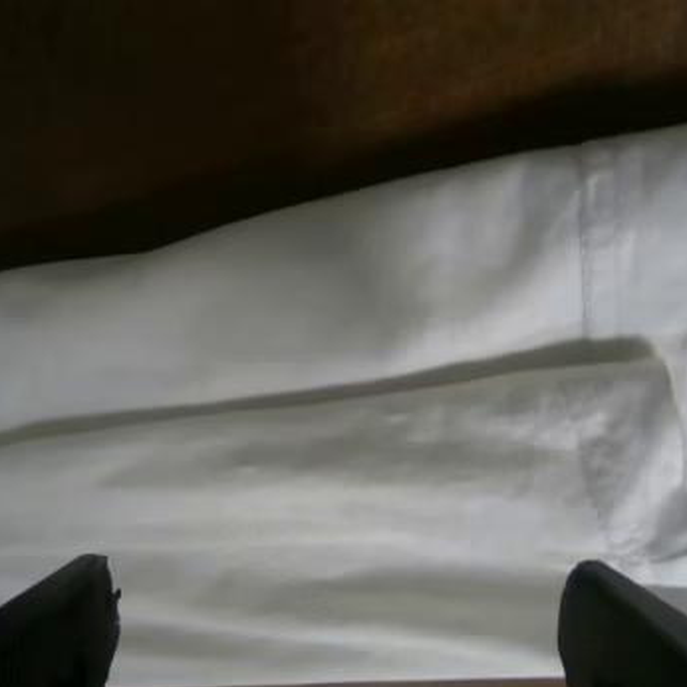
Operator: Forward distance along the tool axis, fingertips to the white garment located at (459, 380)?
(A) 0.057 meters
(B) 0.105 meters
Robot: A
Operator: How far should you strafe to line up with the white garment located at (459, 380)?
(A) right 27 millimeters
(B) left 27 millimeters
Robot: A
